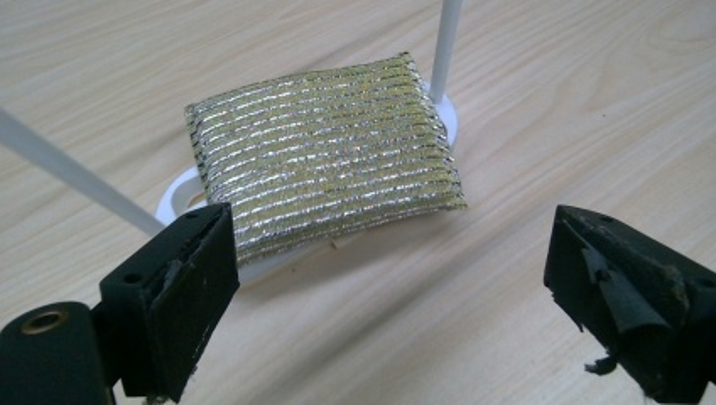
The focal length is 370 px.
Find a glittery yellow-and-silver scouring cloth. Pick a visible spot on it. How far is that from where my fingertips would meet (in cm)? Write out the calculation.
Where the fingertips would meet: at (389, 227), depth ≈ 11.4 cm
Glittery yellow-and-silver scouring cloth: at (321, 151), depth ≈ 17.5 cm
Ahead = object depth - fingertip depth = 17.5 - 11.4 = 6.1 cm
Right of the fingertips ≈ -2.7 cm
Down from the fingertips ≈ -3.2 cm
Distance = √(ahead² + right² + down²) = √(6.1² + (-2.7)² + (-3.2)²) = 7.4 cm
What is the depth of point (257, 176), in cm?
16.9
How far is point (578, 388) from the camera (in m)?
0.163
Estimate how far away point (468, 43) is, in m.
0.255
